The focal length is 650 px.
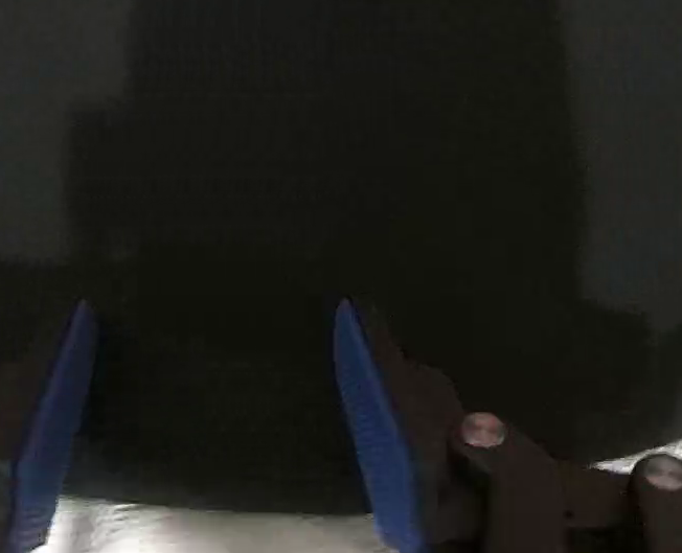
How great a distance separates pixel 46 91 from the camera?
0.406ft

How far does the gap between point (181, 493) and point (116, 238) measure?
0.053 metres

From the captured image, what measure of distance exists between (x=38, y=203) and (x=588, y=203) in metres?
0.115

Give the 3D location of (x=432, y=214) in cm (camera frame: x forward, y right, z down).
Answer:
(12.6, 1.8, -1.2)

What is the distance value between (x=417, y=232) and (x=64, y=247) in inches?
2.80

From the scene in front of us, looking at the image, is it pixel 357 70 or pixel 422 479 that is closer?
pixel 422 479

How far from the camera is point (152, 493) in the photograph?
117 mm

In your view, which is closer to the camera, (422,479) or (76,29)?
(422,479)

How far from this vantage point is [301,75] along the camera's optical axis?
127mm

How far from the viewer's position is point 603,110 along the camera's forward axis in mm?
128

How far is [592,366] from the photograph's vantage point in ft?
0.408

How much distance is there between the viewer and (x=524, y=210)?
0.416 feet

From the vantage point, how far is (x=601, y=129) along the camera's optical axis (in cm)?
12.8

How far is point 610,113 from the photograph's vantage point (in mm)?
128

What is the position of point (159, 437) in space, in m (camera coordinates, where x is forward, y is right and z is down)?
(0.118, -0.034, 0.032)

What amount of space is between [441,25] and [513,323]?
6.4cm

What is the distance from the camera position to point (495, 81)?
12.8cm

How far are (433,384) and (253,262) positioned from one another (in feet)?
0.151

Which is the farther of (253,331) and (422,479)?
(253,331)

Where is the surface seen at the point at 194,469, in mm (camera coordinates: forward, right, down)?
(117, -27, 38)

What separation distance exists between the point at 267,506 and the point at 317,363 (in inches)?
1.16
